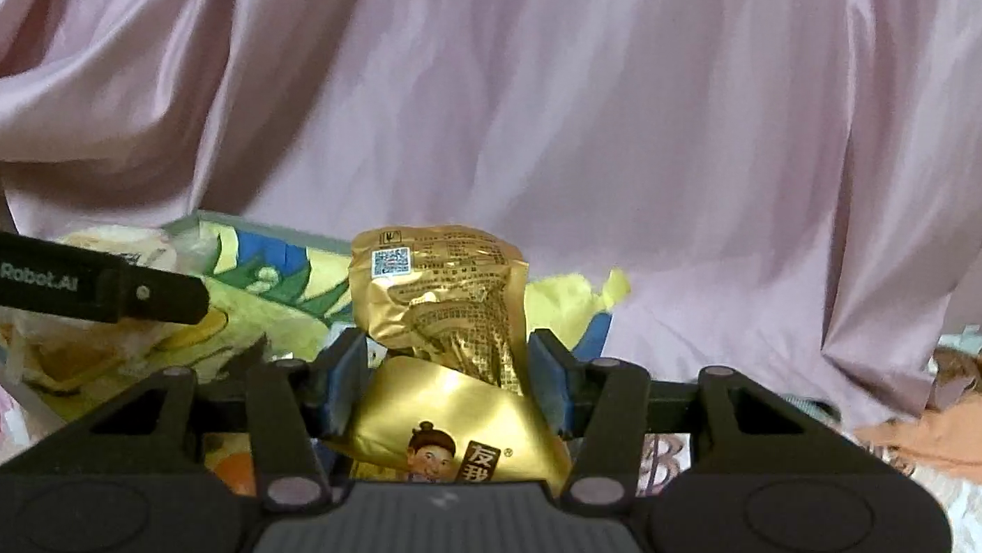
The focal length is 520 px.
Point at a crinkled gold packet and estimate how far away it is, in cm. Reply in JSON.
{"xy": [438, 293], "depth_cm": 14.4}
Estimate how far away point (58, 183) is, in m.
0.361
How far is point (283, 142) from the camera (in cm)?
47.1
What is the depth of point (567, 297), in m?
0.324
